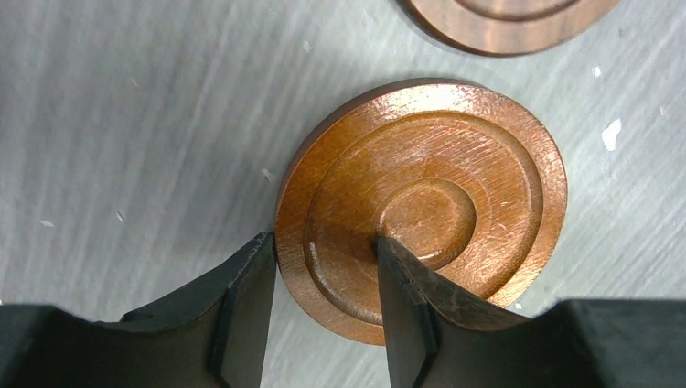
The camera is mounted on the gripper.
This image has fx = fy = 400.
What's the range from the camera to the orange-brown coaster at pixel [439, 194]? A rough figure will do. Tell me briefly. That's 14 centimetres.
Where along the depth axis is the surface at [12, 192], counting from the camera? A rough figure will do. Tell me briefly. That's 13 centimetres.
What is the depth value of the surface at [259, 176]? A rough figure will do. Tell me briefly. I'd say 14 centimetres.
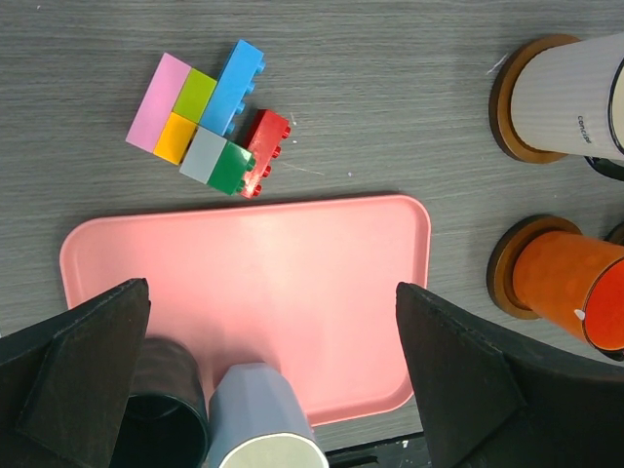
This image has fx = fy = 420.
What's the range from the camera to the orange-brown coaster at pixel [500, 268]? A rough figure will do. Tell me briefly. That's 42 centimetres.
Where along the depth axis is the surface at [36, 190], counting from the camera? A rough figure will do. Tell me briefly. That's 29 centimetres.
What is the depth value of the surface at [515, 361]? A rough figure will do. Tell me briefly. I'd say 8 centimetres.
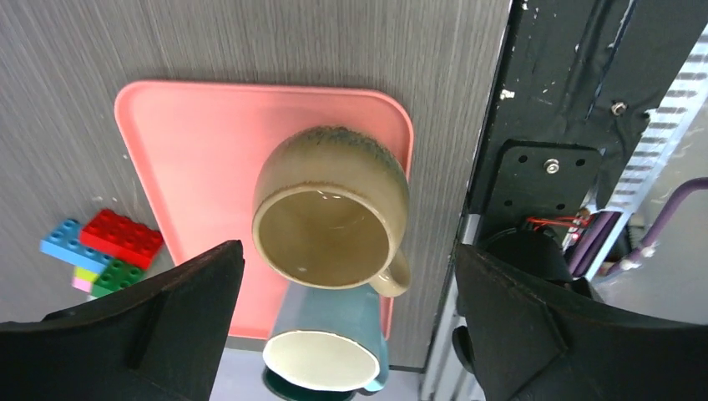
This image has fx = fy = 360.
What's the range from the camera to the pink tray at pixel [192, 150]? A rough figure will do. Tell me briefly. That's 29 centimetres.
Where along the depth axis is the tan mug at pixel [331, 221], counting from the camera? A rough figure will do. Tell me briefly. That's 27 centimetres.
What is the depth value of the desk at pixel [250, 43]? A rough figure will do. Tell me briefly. I'd say 24 centimetres.
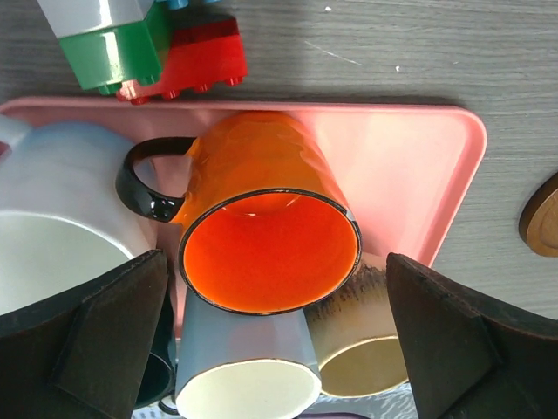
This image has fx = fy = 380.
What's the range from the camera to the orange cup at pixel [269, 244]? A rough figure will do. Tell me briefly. That's 24 centimetres.
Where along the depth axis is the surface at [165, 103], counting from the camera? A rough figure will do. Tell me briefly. That's 20 centimetres.
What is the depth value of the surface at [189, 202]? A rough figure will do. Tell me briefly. I'd say 17 centimetres.
